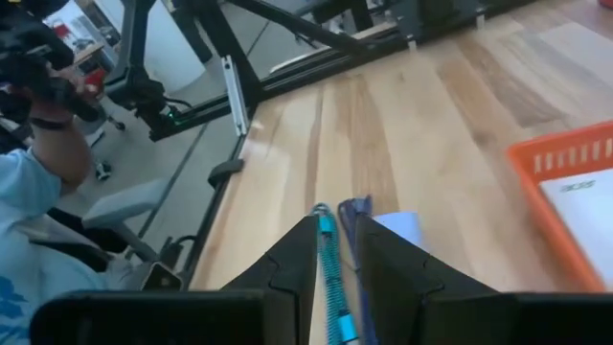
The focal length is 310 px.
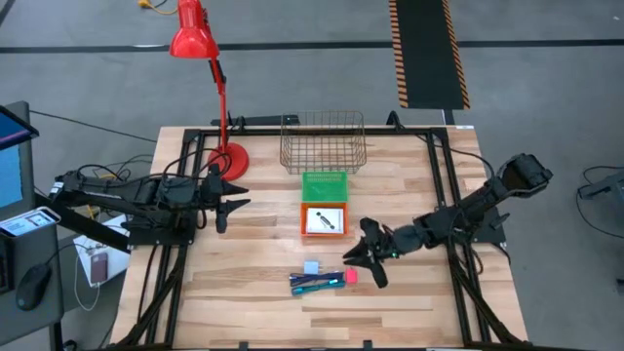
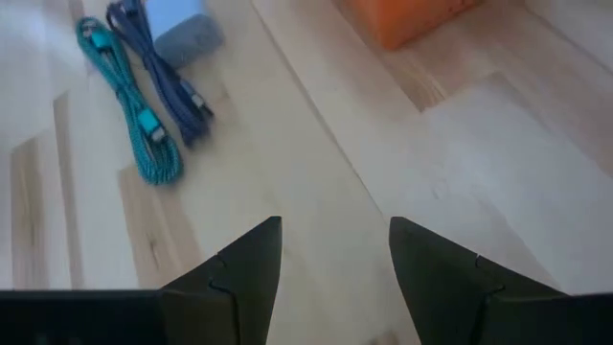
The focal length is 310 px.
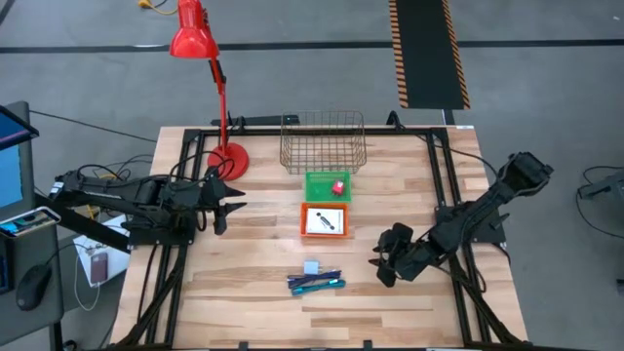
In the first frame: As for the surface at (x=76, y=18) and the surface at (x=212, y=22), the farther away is the surface at (x=76, y=18).
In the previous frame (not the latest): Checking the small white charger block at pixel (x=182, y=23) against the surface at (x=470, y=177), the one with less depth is the surface at (x=470, y=177).
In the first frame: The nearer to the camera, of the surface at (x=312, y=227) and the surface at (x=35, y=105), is the surface at (x=312, y=227).
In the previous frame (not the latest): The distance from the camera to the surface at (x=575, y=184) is 123 mm.
